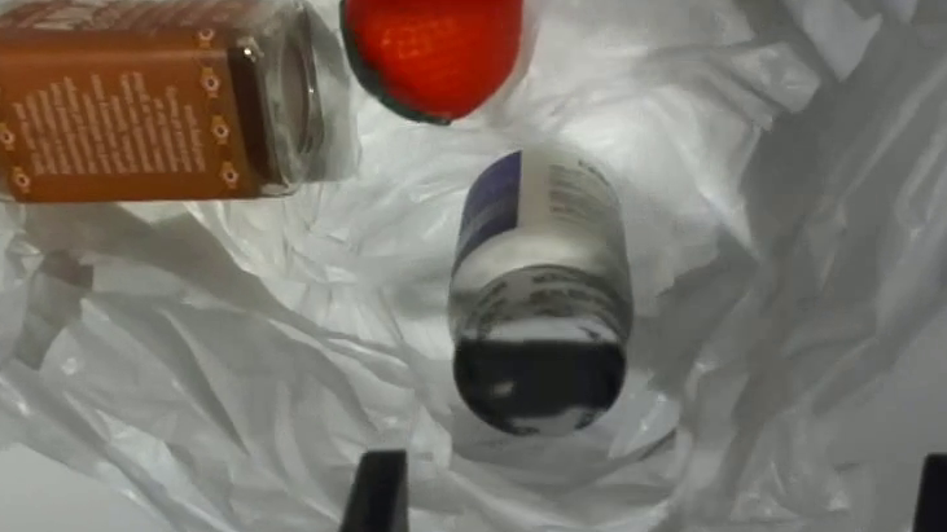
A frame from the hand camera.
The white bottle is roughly 1.6 inches across.
